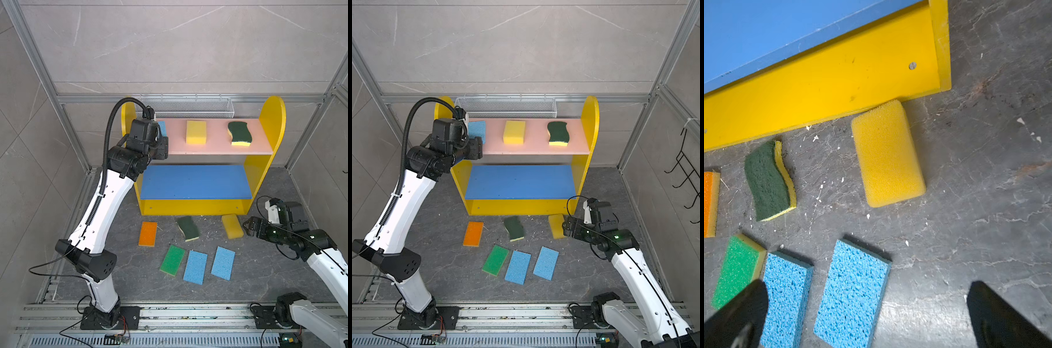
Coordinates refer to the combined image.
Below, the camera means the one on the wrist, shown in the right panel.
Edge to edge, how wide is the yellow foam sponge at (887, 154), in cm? About 7 cm.
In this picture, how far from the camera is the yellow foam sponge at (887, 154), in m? About 0.26 m.
